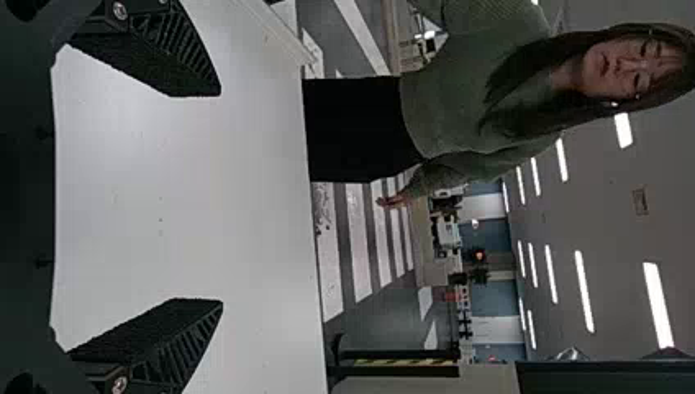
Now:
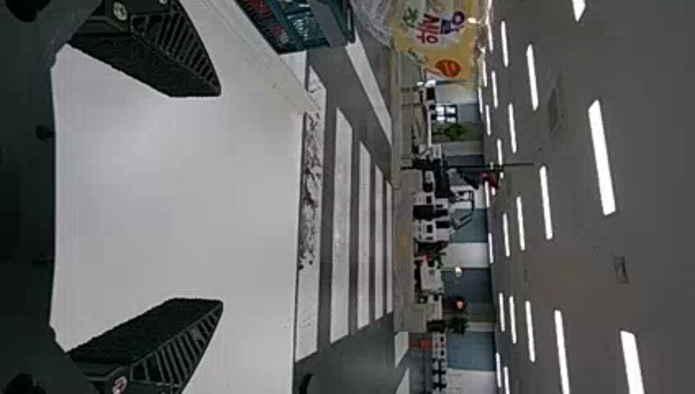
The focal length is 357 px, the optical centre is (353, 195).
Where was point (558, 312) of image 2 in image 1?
[578, 252]
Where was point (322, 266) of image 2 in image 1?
[339, 230]
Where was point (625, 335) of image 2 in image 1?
[647, 266]
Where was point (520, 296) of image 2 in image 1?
[539, 241]
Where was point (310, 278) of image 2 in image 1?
[329, 242]
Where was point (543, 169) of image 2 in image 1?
hidden
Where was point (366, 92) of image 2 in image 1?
[363, 51]
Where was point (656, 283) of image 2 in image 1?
[678, 211]
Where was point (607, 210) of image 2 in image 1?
[623, 144]
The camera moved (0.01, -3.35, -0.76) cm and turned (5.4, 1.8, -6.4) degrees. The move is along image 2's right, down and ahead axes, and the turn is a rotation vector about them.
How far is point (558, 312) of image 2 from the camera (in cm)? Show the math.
In image 1: (578, 252)
Lens distortion: small
With the camera's turn undone = (578, 252) rotated by (-5.4, -1.8, 6.4) degrees = (558, 310)
Parallax in y = 310 - 312 = -2 px, too small to triangulate
Estimated depth ≈ 559.9 cm
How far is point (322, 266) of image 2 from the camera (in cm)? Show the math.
In image 1: (339, 230)
Lens distortion: small
With the camera's turn undone = (339, 230) rotated by (-5.4, -1.8, 6.4) degrees = (322, 262)
Parallax in y = 262 - 266 = -4 px, too small to triangulate
Estimated depth ≈ 298.9 cm
